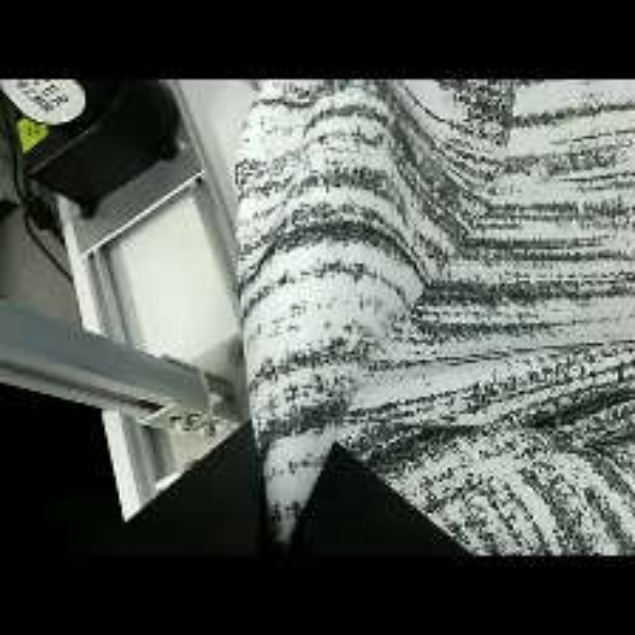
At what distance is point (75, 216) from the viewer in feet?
2.096

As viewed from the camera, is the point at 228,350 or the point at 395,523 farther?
the point at 228,350

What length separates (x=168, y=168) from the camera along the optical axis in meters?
0.603

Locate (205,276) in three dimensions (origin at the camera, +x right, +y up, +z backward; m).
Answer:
(-0.061, 0.066, -0.565)

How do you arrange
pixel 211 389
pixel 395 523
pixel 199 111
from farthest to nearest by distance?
pixel 199 111, pixel 211 389, pixel 395 523

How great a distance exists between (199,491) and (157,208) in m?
0.543

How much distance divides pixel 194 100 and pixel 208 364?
0.920 feet

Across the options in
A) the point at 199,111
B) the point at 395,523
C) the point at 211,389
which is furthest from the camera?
the point at 199,111

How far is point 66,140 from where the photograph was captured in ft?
1.805

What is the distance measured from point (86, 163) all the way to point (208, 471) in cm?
52.0

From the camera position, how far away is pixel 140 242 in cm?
61.9

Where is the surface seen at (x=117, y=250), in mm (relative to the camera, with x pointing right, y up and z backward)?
(-153, 98, -631)

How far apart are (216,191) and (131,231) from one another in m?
0.103

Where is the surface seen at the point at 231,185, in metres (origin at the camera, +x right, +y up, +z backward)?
(-0.039, 0.148, -0.577)

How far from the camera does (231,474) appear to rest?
0.376ft

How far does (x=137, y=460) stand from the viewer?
20.07 inches

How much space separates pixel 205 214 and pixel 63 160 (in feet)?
0.423

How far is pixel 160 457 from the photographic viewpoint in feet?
1.689

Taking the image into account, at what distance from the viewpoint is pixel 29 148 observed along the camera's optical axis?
1.870 feet

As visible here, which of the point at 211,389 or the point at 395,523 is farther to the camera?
the point at 211,389

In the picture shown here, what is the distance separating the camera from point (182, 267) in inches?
22.90

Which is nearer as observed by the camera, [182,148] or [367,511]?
[367,511]

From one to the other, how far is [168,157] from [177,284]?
0.403ft
